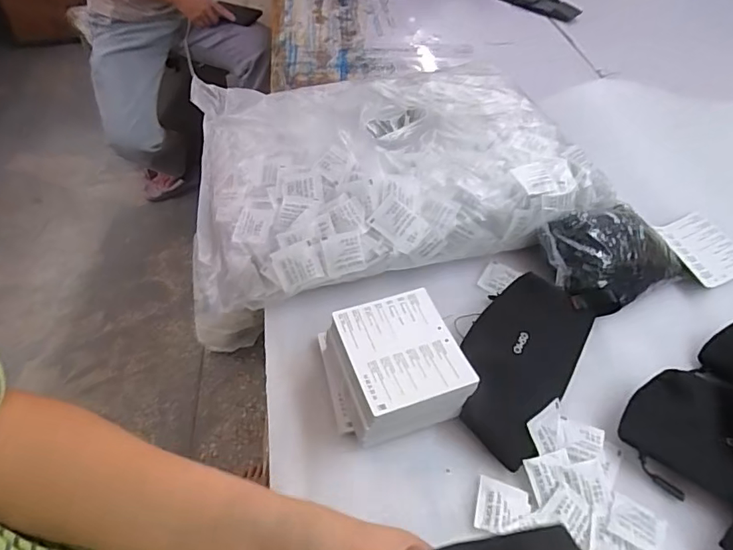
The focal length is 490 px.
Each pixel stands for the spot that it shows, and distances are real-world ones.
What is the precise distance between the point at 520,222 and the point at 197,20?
3.889 ft

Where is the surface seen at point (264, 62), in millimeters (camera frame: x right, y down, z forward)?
(-289, -602, 1358)

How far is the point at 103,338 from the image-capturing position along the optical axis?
1.364 metres

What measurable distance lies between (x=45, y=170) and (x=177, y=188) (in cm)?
67.1

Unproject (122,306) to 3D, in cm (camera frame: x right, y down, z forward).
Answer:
(-70.5, 9.0, 141.5)

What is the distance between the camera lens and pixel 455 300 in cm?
52.7

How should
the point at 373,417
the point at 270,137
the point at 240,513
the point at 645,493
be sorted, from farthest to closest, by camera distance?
the point at 270,137
the point at 645,493
the point at 373,417
the point at 240,513

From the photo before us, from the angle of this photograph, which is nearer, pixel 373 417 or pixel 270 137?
pixel 373 417

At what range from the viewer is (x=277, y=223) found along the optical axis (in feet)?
1.633

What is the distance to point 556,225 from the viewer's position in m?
0.527

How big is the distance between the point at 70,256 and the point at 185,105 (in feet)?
2.074

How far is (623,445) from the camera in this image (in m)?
0.438

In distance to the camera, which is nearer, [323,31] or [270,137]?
[270,137]

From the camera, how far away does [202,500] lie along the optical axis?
27.7 cm

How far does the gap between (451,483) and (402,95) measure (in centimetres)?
47.1

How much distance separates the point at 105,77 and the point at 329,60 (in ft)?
2.303

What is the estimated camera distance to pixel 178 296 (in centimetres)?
152.3

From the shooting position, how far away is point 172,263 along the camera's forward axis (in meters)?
1.595

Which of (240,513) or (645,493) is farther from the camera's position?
(645,493)

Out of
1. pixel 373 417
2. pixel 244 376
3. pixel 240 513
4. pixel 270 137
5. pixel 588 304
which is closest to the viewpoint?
pixel 240 513

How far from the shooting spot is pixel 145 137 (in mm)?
1325

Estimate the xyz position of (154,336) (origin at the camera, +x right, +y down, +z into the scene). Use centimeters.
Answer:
(-59.1, 16.8, 137.3)

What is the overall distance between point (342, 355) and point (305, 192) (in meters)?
0.179
